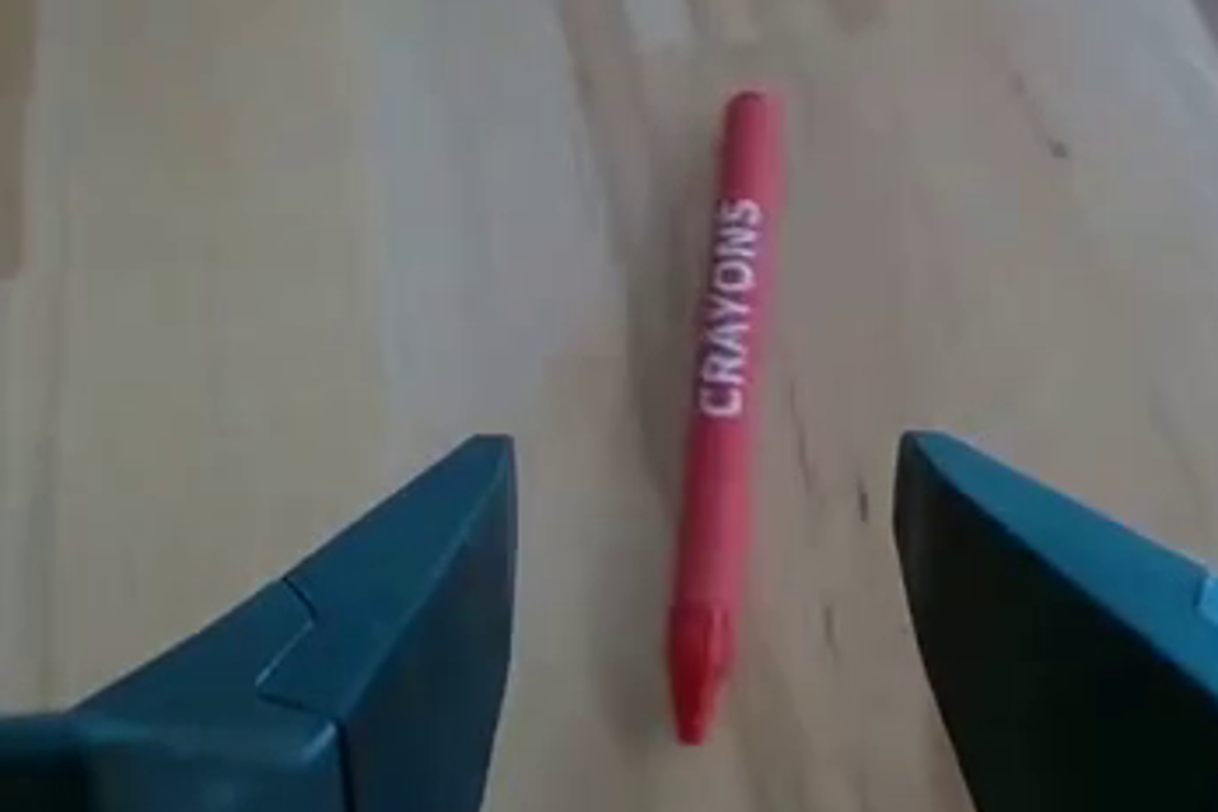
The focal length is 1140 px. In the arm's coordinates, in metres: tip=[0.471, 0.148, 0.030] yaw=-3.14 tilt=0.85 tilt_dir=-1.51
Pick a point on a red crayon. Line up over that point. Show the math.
Red crayon: pixel (712, 397)
Going straight down, the gripper lands at: (715, 552)
Error right in the image ≈ 0.000 m
Error up in the image ≈ 0.020 m
Image right, in the arm's axes = (cos(yaw), sin(yaw)) = (cos(-3.14), sin(-3.14)) = (-1.000, -0.002)
Image up, in the arm's axes = (-sin(yaw), cos(yaw)) = (0.002, -1.000)
Move = error right × image right + error up × image up = 0.000 × (-1.000, -0.002) + 0.020 × (0.002, -1.000) = (0.000, -0.020) m
Goal = tip + move = (0.471, 0.148) + (0.000, -0.020) = (0.471, 0.128) m
Distance to move = √(0.000² + (-0.020)²) = 0.02000 m
Lined up to begin with (within 0.02 m)? 0.02000 ≥ 0.02, so no
